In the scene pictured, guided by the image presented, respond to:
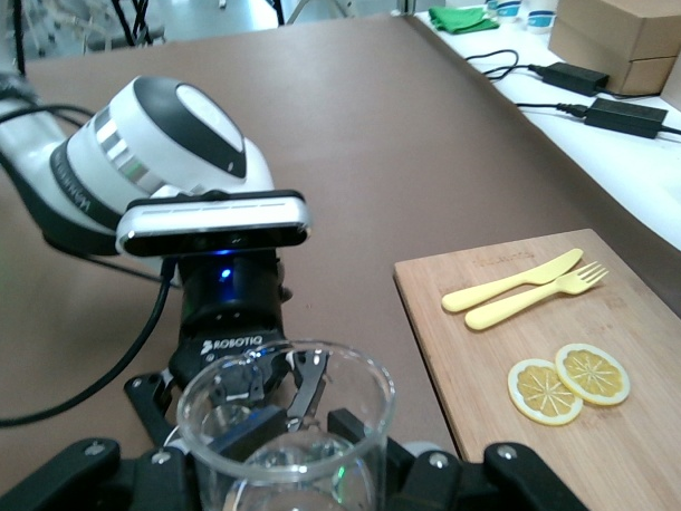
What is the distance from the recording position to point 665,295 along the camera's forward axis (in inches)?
16.96

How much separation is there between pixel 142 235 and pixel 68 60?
1240 millimetres

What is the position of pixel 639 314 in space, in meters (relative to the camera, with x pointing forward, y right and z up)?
(0.405, 0.283, -0.056)

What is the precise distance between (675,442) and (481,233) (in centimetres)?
27.9

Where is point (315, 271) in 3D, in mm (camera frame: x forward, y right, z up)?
(504, -29, -19)

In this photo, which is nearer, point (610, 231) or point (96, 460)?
point (96, 460)

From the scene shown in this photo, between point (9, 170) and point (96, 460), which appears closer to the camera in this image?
point (96, 460)

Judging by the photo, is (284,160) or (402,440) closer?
(402,440)

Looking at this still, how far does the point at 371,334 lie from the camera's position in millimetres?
433

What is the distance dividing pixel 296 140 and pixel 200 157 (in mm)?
443

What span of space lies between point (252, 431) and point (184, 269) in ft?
0.59

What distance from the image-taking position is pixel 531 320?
407 millimetres

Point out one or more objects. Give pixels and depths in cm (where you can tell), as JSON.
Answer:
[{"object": "wooden cutting board", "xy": [640, 439], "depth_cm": 32.1}, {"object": "tiny clear glass cup", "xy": [284, 432]}]

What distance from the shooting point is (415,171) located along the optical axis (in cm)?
64.1

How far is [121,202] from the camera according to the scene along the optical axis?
12.22 inches

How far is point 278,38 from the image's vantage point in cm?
117.5

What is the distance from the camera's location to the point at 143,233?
0.804ft

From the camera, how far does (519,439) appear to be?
0.33 meters
